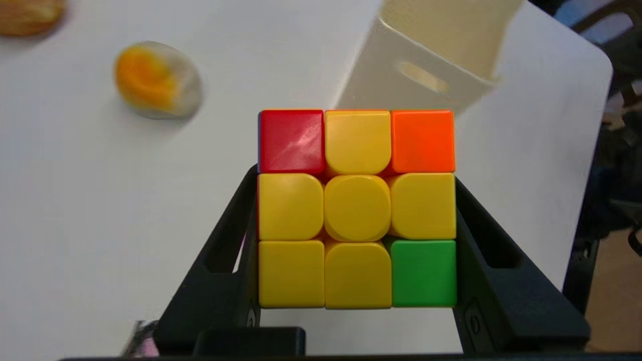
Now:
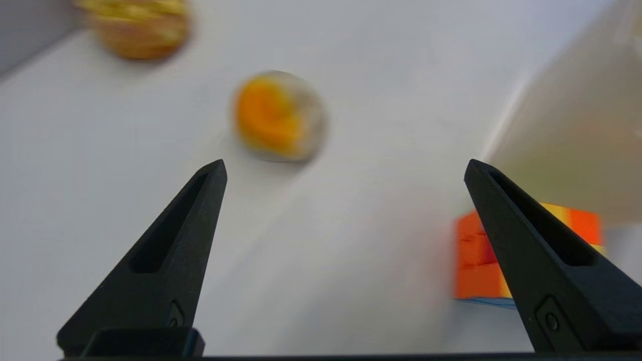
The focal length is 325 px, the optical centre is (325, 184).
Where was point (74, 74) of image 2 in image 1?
out of view
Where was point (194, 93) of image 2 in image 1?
[80, 65]
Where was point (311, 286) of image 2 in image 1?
[200, 210]
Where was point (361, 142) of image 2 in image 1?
[234, 100]
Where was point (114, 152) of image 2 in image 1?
[2, 119]
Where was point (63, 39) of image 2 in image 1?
out of view
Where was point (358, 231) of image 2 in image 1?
[236, 167]
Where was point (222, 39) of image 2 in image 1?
[102, 18]
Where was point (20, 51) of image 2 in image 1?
out of view
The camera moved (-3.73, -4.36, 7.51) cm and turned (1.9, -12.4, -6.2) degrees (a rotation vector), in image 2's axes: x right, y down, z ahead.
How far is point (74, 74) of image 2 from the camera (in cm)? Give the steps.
Same point in image 1: out of view, so can't triangulate
Estimated depth ≈ 25.5 cm
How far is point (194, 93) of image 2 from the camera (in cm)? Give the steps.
Same point in image 1: (80, 65)
Lens distortion: small
With the camera's turn undone = (80, 65) rotated by (-1.9, 12.4, 6.2) degrees = (189, 71)
Shift in y = 71 - 93 = -22 px
Pixels from centre = 71 - 184 = -113 px
Depth = (focal length × move down - pixels from centre × move ahead) / shift = (325 × (-4.36) - (-113) × 7.51) / (-22) = (-1417 - (-848.63)) / (-22) = -568.37 / (-22) = 25.8 cm
